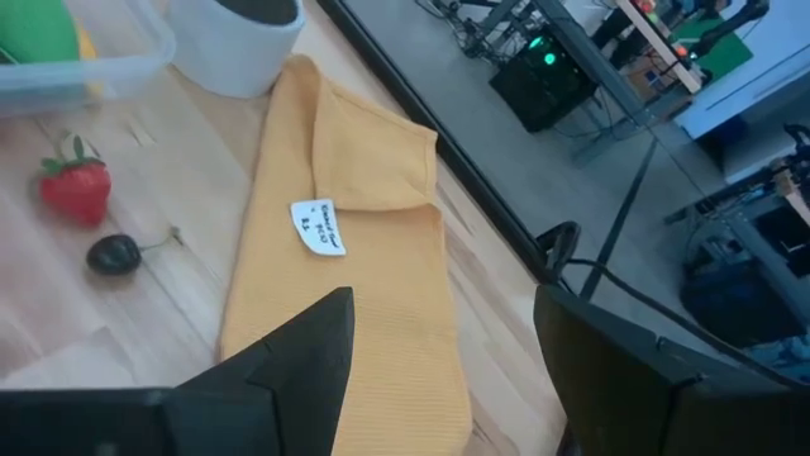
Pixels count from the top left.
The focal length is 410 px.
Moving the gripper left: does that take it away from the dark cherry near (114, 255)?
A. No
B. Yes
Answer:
A
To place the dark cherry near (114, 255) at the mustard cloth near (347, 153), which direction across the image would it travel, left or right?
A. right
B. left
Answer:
A
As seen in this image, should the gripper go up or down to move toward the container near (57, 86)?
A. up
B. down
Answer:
A
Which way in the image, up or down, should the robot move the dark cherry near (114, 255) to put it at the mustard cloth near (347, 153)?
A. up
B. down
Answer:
A
